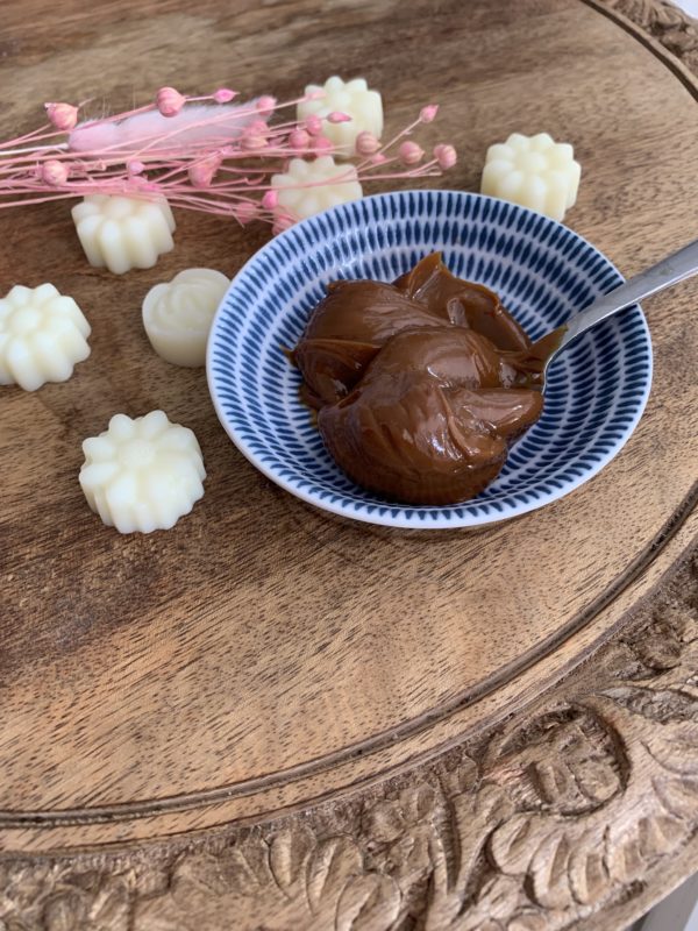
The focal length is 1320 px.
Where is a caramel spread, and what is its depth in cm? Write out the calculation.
Location: (419, 382)
Opposite edges: (321, 303), (505, 454)
Size in the image = sqrt((505 - 321)^2 + (454 - 303)^2) = 238 px
Physical size: about 4.8 cm
Depth = focal length * physical size / size in the image = 1320 * 4.8 / 238 = 26.6 cm
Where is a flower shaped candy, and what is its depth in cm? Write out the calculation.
Location: (142, 473)
Opposite edges: (83, 490), (200, 456)
Size in the image = sqrt((200 - 83)^2 + (490 - 456)^2) = 122 px
Physical size: about 2.6 cm
Depth = focal length * physical size / size in the image = 1320 * 2.6 / 122 = 28.1 cm
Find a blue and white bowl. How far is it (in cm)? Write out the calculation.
Location: (472, 254)
Opposite edges: (211, 338), (650, 355)
Size in the image = sqrt((650 - 211)^2 + (355 - 338)^2) = 439 px
Physical size: about 9.8 cm
Depth = focal length * physical size / size in the image = 1320 * 9.8 / 439 = 29.5 cm
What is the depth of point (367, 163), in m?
0.344
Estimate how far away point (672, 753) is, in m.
0.249
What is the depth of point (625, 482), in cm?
28.0
